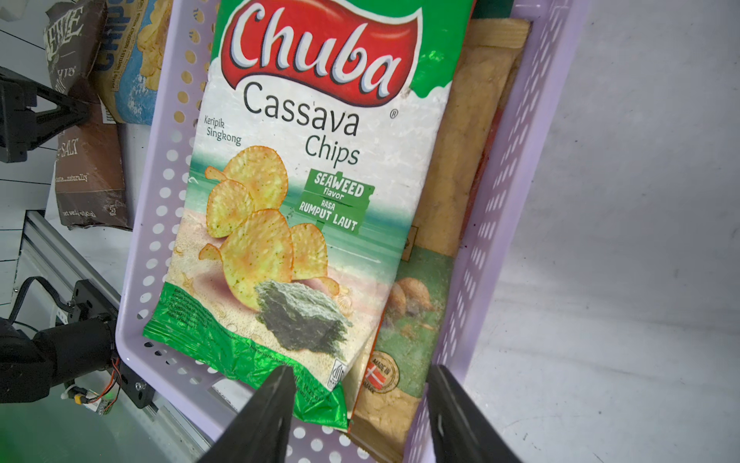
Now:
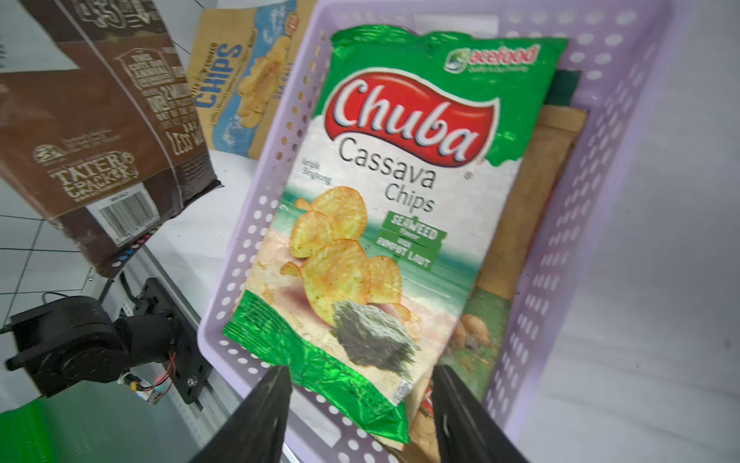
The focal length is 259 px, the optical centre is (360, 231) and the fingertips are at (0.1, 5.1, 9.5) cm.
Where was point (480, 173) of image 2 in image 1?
[406, 109]
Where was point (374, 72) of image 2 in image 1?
out of view
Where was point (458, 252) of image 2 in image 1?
[387, 208]
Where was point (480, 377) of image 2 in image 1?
[424, 344]
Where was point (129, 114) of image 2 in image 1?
out of view
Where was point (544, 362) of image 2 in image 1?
[482, 317]
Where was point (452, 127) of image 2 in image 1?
[373, 55]
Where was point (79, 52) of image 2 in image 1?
out of view
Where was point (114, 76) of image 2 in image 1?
out of view
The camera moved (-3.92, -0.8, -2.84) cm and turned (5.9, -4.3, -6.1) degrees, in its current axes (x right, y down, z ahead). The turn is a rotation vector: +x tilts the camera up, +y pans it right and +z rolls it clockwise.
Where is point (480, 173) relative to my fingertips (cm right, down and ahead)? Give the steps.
Match in image 1: (406, 109)
Lens distortion: small
Corrected for the turn = (406, 109) rotated by (-5.9, 4.3, 6.1) degrees = (435, 145)
Shift in x = 435 - 480 = -45 px
Pixels from centre = 435 - 360 = 75 px
Depth = (focal length × move right - pixels from centre × move ahead) / shift = (259 × (-3.92) - 75 × (-2.84)) / (-45) = (-1015.28 - (-213)) / (-45) = -802.28 / (-45) = 17.8 cm
Right of the camera ≈ 8.3 cm
Down from the camera ≈ -3.7 cm
Offset = (right, down, depth) - fingertips = (8.3, -3.7, 17.8) - (0.1, 5.1, 9.5) = (8.2, -8.8, 8.3) cm
Between the fingers? no
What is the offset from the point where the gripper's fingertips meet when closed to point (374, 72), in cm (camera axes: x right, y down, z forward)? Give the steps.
Match in image 1: out of view, so can't triangulate
Estimated depth ≈ 20.5 cm
Right of the camera ≈ 1.1 cm
Down from the camera ≈ -11.7 cm
Offset = (right, down, depth) - fingertips = (1.1, -11.7, 20.5) - (0.1, 5.1, 9.5) = (1.0, -16.8, 11.0) cm
Between the fingers? no
